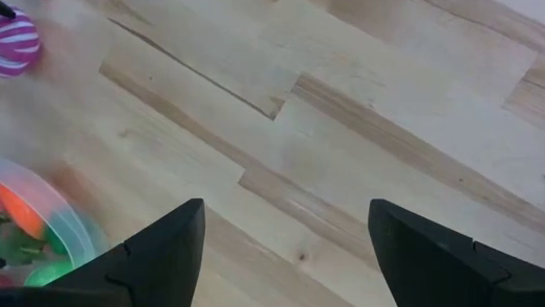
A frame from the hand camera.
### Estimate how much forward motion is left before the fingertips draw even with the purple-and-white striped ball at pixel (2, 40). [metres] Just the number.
0.183

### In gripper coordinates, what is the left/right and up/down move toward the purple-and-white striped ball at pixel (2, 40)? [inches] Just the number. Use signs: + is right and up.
-8.6, 1.9

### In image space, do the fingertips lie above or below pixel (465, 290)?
above

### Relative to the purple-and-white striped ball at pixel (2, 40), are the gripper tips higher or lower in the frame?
lower

